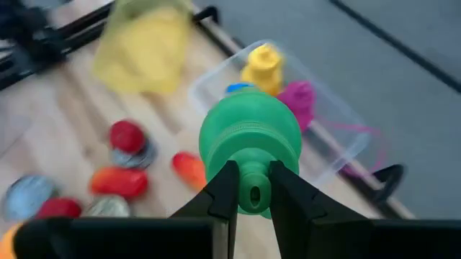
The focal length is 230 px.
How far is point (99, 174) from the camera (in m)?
0.44
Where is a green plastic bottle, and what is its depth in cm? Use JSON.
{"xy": [250, 133], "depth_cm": 11.7}
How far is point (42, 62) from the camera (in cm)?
58.8
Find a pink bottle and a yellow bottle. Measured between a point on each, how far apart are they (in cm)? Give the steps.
Pink bottle: pixel (297, 96), depth ≈ 34.0 cm
Yellow bottle: pixel (261, 72), depth ≈ 37.2 cm
Gap in the image plane ≈ 6.4 cm
Depth gap = 37.2 - 34.0 = 3.2 cm
Total distance = √(gap in the image plane² + depth gap²) = √(6.4² + 3.2²) = 7.2 cm
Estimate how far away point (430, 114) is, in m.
1.46
